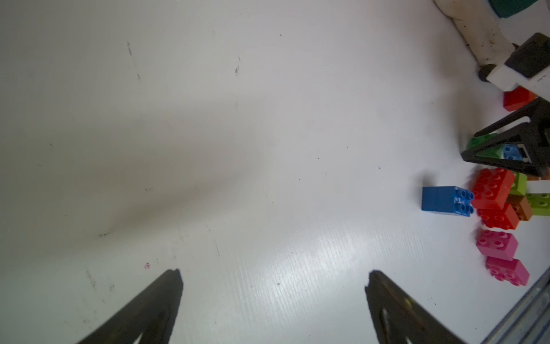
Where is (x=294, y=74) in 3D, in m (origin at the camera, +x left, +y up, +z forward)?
(-0.024, 0.107, 0.226)

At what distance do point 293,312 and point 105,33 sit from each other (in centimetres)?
30.6

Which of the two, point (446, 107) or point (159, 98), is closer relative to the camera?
point (159, 98)

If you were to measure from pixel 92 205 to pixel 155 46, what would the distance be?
0.475 ft

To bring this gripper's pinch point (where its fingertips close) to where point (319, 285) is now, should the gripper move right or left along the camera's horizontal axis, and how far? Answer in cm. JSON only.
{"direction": "right", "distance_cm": 5.0}

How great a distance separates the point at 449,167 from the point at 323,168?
222mm

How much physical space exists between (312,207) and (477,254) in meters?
0.293

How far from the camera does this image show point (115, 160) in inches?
6.46

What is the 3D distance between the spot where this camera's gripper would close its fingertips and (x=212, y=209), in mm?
108

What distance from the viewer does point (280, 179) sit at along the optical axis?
20.8 centimetres

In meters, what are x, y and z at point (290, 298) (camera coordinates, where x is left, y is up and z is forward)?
(-0.017, -0.124, 0.199)

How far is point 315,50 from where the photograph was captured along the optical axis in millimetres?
239

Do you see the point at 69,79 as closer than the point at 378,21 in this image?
Yes

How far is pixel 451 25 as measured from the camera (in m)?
0.331

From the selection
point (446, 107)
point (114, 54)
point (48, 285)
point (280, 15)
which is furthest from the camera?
point (446, 107)

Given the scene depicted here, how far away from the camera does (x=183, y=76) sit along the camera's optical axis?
0.188m

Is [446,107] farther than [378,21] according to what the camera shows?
Yes

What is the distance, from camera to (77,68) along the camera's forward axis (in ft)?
0.533

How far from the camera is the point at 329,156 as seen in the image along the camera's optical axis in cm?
23.0

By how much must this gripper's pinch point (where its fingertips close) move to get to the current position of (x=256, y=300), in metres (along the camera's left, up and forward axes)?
(0.017, -0.069, 0.093)

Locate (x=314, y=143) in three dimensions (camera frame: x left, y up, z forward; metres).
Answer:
(-0.048, 0.030, 0.225)

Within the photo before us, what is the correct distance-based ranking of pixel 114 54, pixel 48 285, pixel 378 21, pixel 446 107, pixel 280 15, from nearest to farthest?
1. pixel 48 285
2. pixel 114 54
3. pixel 280 15
4. pixel 378 21
5. pixel 446 107

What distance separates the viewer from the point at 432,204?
256 millimetres

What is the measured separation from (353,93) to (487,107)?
29.3 centimetres

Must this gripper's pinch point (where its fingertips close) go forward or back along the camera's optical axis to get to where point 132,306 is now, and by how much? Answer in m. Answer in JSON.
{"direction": "back", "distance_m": 0.026}

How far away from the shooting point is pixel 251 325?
185mm

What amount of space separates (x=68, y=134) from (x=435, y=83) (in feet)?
1.508
